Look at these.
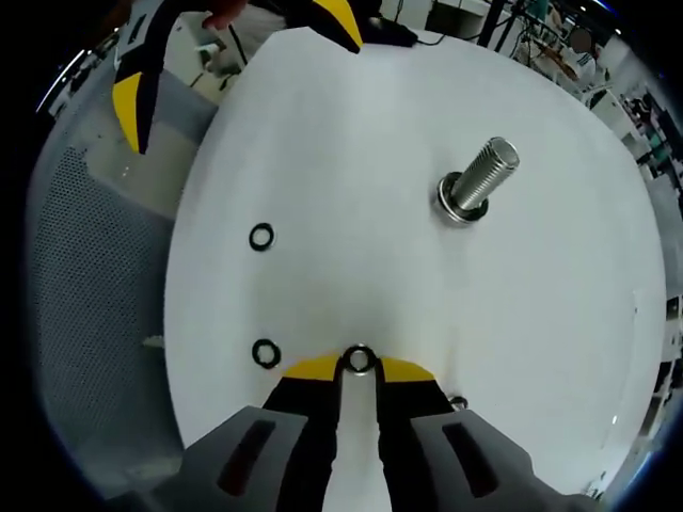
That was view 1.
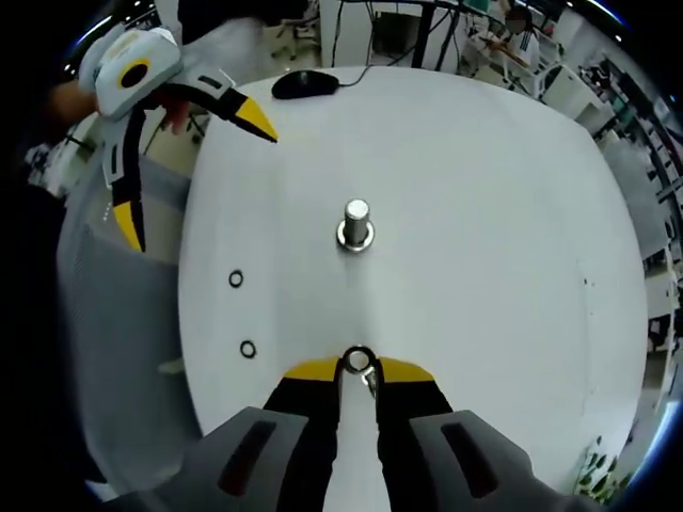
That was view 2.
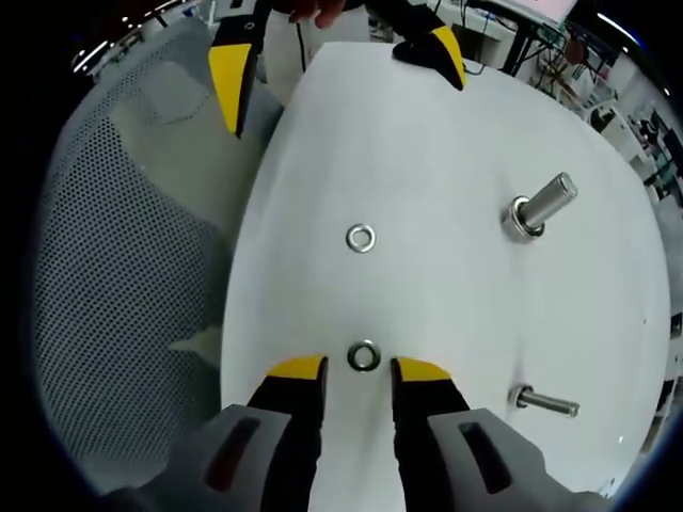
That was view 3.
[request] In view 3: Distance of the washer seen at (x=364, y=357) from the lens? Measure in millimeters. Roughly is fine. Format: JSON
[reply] {"result_mm": 125}
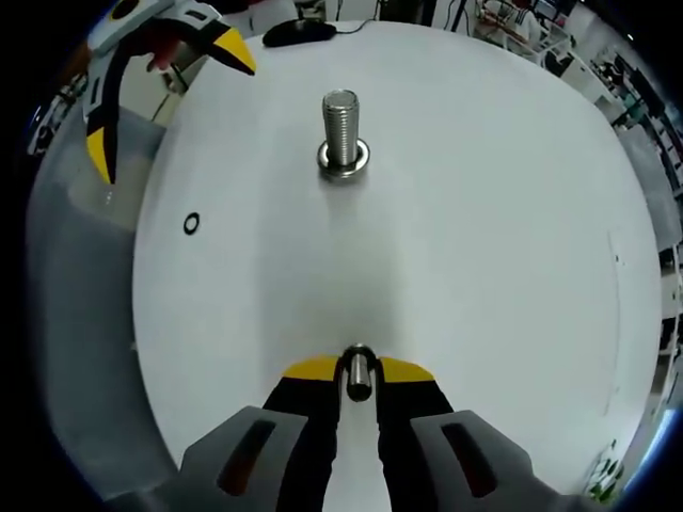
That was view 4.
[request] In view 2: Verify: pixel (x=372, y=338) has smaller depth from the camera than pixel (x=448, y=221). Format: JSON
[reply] {"result": true}
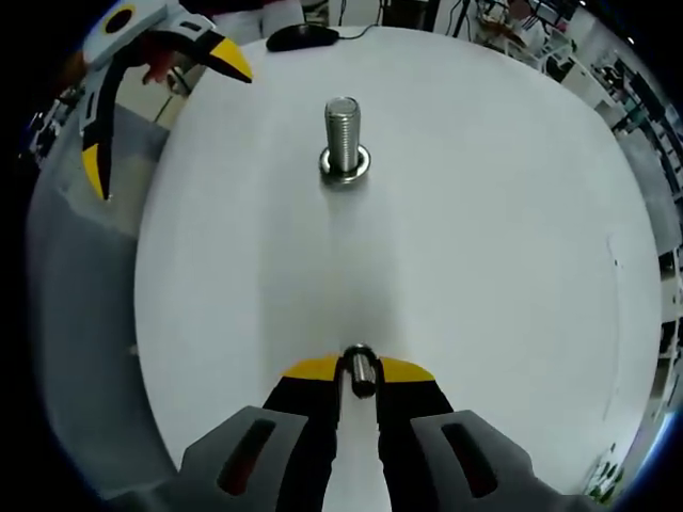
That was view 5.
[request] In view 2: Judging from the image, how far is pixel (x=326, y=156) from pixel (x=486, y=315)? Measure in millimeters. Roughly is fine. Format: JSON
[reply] {"result_mm": 262}
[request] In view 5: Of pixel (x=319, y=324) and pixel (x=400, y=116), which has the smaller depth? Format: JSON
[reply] {"result": "pixel (x=319, y=324)"}
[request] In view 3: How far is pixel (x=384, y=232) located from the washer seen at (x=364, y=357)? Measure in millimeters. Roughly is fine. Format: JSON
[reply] {"result_mm": 82}
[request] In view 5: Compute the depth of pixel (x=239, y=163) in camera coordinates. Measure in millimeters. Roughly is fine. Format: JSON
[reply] {"result_mm": 169}
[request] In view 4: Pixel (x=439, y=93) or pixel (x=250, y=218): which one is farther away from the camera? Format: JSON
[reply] {"result": "pixel (x=439, y=93)"}
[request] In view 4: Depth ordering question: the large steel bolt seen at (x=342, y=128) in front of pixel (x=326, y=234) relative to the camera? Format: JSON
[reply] {"result": true}
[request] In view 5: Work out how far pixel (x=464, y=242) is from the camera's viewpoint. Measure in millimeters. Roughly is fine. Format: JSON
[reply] {"result_mm": 150}
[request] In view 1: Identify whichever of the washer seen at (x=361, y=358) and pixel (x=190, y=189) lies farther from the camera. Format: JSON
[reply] {"result": "pixel (x=190, y=189)"}
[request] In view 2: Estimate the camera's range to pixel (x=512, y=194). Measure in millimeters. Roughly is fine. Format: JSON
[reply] {"result_mm": 249}
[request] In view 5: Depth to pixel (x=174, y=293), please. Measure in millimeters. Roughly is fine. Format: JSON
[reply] {"result_mm": 144}
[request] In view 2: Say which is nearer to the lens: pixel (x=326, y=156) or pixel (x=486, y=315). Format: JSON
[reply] {"result": "pixel (x=486, y=315)"}
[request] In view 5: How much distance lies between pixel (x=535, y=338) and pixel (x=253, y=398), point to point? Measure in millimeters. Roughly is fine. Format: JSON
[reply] {"result_mm": 223}
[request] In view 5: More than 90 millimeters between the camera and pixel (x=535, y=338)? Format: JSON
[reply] {"result": true}
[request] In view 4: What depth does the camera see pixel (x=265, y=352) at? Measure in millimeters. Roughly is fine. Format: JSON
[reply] {"result_mm": 133}
